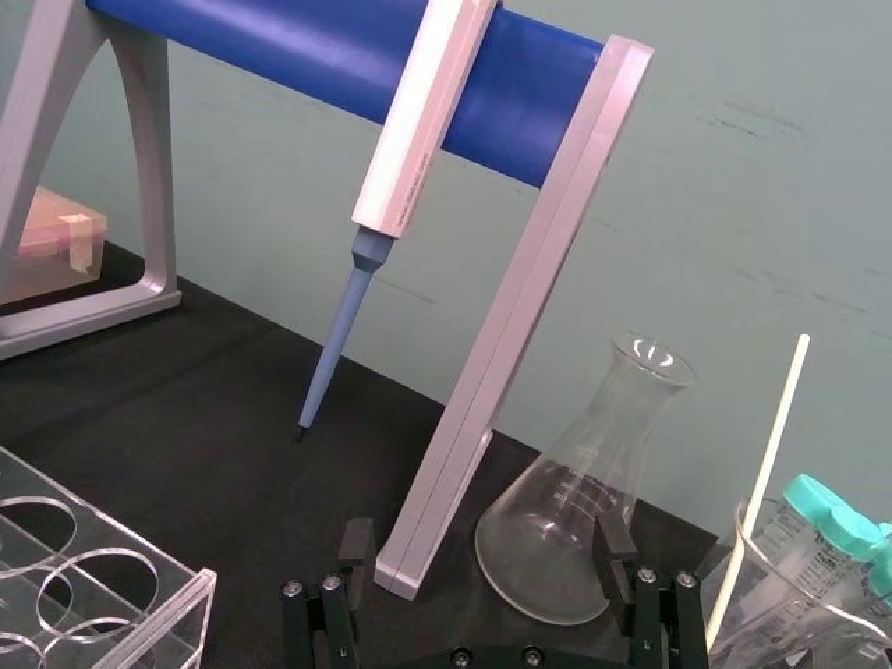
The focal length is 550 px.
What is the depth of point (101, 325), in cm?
38.3
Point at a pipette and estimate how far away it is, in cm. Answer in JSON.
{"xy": [453, 24], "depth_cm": 21.7}
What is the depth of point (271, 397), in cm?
38.6
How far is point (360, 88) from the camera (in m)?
0.259
